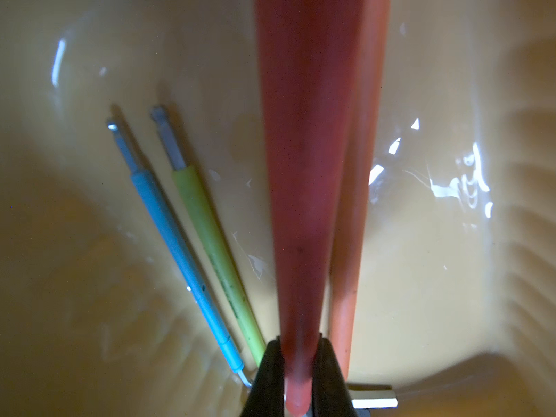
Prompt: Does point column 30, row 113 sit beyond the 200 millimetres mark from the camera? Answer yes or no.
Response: no

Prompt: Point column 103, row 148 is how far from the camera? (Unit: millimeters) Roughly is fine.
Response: 86 millimetres

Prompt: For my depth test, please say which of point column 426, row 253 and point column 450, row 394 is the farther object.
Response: point column 450, row 394

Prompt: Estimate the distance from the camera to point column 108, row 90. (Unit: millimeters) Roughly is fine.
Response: 77 millimetres

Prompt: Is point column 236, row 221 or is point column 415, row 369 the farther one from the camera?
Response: point column 415, row 369

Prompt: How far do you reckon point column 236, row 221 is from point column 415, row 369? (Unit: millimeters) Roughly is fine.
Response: 133 millimetres

